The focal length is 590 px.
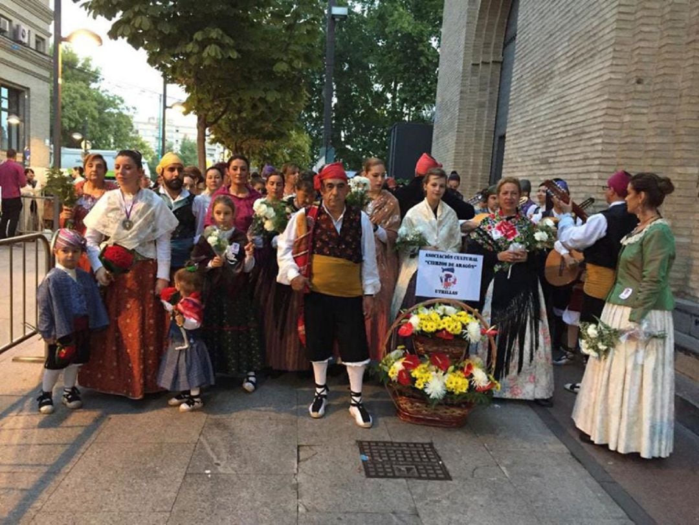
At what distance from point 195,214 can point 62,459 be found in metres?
2.29

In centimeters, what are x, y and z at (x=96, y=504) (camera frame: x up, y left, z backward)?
(-134, 140, -325)

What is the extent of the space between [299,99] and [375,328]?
22.6ft

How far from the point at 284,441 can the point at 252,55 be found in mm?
7280

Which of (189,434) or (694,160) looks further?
(694,160)

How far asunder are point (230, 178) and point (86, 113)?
2360 inches

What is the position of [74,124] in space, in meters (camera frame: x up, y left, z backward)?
(13.46, 26.82, -57.25)

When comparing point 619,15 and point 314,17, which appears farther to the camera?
point 314,17

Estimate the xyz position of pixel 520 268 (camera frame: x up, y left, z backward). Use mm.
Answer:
(-56, -1492, -5109)

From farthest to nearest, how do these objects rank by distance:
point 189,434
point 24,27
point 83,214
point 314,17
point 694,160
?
point 24,27
point 314,17
point 694,160
point 83,214
point 189,434

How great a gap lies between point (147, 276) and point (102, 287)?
36 cm

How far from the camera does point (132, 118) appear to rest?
7719 centimetres

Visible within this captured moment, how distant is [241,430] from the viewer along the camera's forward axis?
14.1 feet

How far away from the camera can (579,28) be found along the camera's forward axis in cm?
751

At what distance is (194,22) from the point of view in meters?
8.70

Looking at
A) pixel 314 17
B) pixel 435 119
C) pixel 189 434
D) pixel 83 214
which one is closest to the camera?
pixel 189 434

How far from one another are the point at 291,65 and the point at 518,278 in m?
6.45

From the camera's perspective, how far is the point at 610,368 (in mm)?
4172

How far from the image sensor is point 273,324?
5.43 metres

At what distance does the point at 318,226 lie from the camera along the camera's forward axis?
4512mm

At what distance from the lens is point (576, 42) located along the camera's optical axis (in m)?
7.57

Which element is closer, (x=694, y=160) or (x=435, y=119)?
(x=694, y=160)

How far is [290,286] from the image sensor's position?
5297 mm
